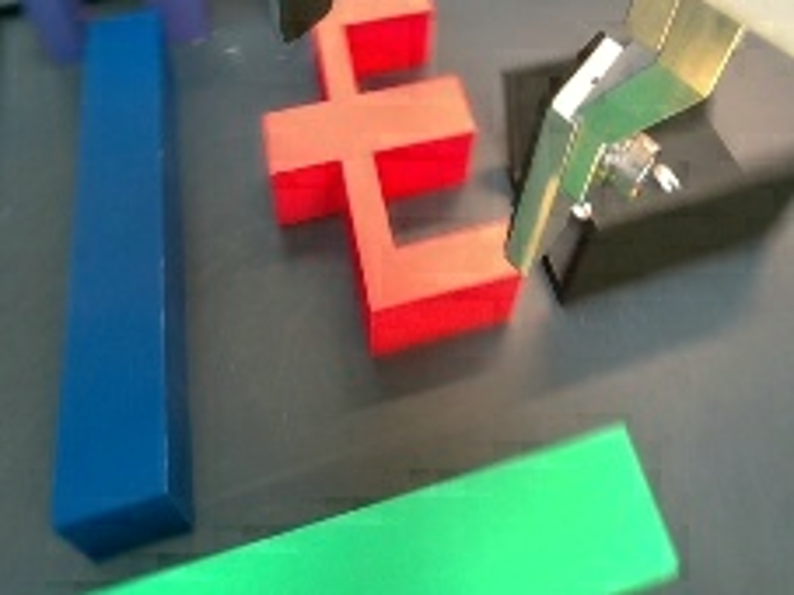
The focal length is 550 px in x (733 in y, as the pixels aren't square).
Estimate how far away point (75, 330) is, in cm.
20.5
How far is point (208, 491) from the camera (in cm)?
21.5
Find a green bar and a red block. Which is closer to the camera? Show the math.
Green bar: pixel (494, 554), depth ≈ 17.2 cm
Red block: pixel (351, 152), depth ≈ 25.7 cm
Compare the depths: 17.2 < 25.7
Closer to the camera: green bar
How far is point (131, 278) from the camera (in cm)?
21.6
